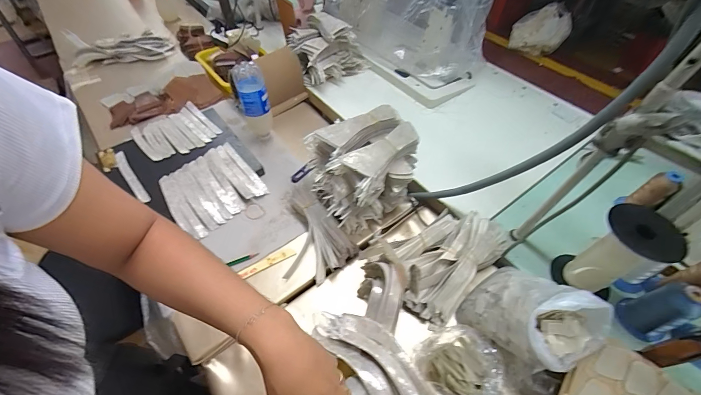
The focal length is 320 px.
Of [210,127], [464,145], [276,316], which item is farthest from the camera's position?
[464,145]

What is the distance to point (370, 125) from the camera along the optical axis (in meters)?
0.60

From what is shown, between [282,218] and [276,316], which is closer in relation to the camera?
[276,316]

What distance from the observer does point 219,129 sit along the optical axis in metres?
0.82

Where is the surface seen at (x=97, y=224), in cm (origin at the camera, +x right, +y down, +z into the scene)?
(-24.4, 2.6, 30.4)

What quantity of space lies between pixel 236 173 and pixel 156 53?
666 millimetres

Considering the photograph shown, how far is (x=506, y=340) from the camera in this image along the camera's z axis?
46.1cm

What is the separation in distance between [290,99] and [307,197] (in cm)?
38.6

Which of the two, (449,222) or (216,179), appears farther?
(216,179)

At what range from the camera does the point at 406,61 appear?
95.3cm

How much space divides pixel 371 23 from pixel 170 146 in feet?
2.47

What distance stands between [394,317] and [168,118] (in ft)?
2.61

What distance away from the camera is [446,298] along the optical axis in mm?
533

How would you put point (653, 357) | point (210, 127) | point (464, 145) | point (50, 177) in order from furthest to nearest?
point (464, 145) > point (210, 127) > point (653, 357) > point (50, 177)

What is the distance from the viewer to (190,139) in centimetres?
79.9

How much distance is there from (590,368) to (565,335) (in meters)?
0.06

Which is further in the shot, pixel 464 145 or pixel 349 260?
pixel 464 145

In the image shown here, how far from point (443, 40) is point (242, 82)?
0.56 meters

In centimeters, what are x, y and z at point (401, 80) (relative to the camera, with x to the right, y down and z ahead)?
(14.9, -34.1, 92.3)

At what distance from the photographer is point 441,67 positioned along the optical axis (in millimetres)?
908

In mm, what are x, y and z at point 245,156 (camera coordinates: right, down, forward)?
(-257, -99, 773)

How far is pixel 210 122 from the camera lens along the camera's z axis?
2.739 ft

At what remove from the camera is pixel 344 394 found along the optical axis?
0.34m
